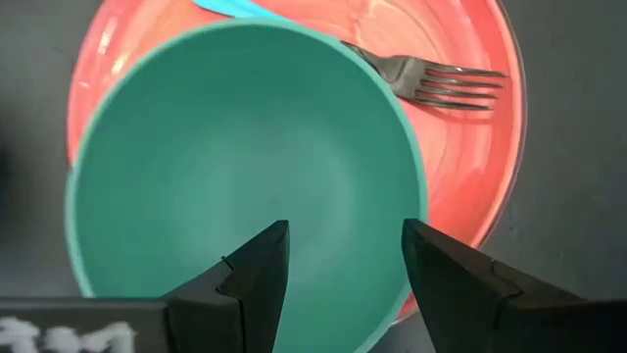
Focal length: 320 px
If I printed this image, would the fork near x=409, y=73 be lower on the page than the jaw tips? no
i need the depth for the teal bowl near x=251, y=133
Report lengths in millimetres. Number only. 177
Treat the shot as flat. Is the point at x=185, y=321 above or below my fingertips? below
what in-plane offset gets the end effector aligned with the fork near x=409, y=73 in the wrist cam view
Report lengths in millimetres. 43 right, 48 up
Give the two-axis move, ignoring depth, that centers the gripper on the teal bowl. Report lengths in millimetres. 46 left, 16 up
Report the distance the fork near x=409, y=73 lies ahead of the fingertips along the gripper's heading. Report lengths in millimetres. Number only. 94
